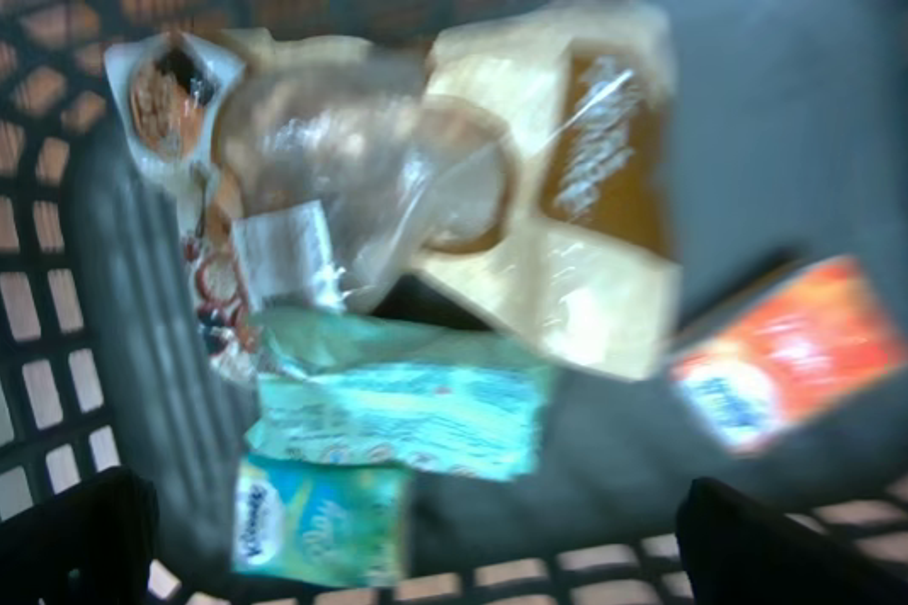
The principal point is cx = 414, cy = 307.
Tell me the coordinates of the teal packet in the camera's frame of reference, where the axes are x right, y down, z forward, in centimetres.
(-0.7, 3.8, 22.6)
